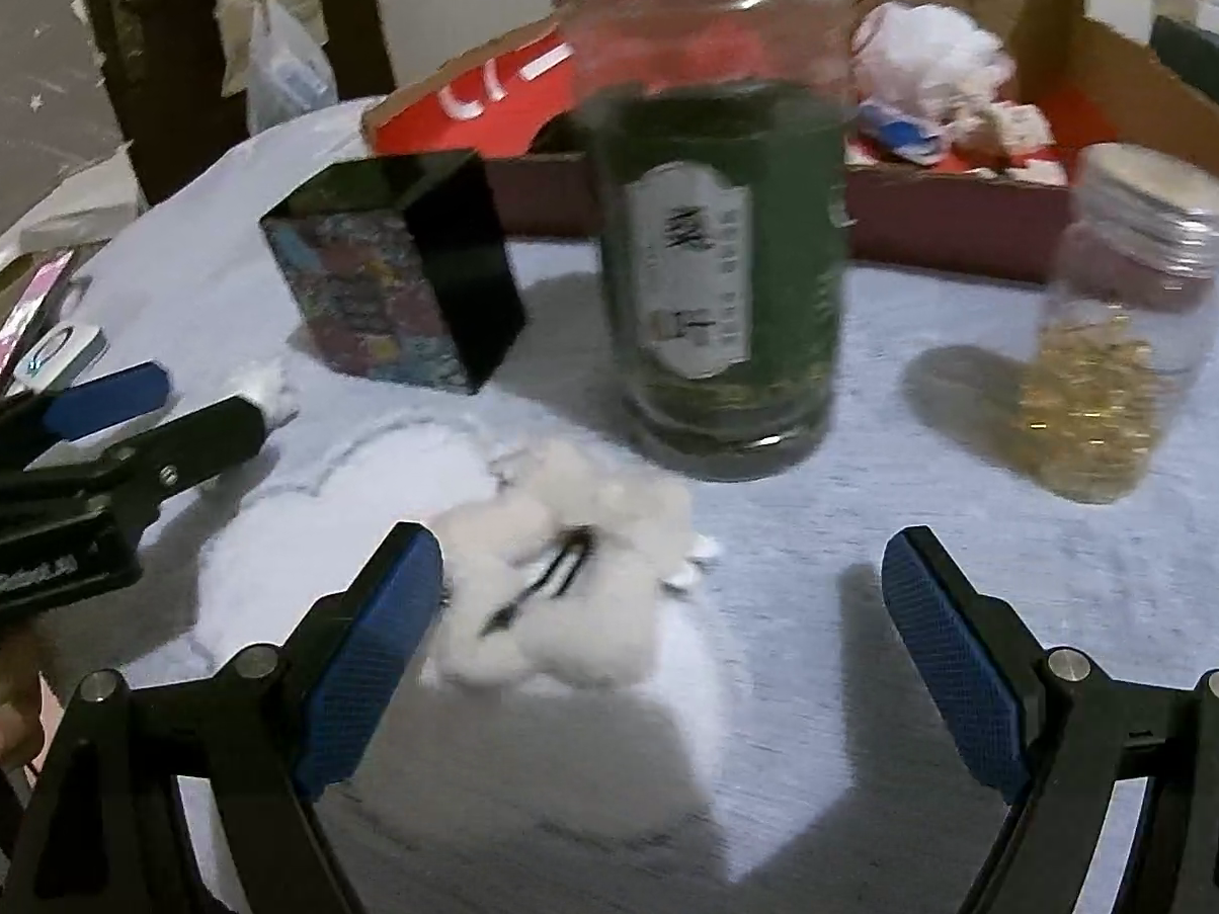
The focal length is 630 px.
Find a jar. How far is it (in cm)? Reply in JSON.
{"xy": [705, 7], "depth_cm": 8.9}
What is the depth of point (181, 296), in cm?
28.2
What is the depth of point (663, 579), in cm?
11.9
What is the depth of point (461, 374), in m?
0.183
